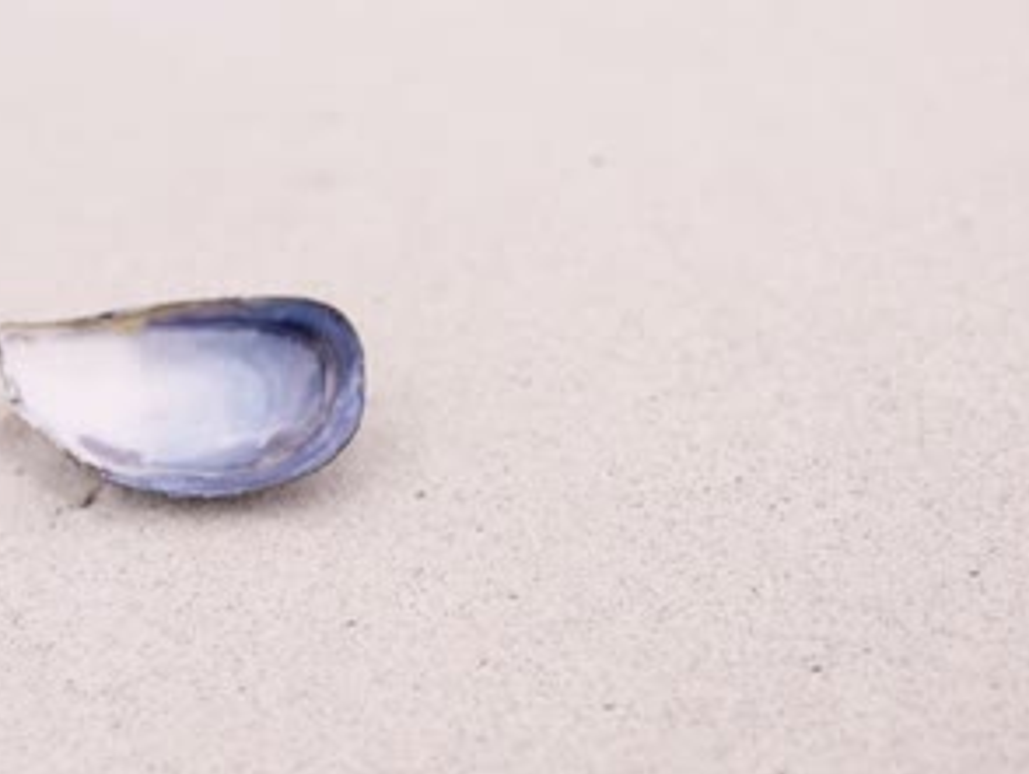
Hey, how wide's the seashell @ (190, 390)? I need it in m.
0.031m
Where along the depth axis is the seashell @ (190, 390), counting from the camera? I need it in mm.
354mm
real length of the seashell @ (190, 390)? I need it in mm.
58mm
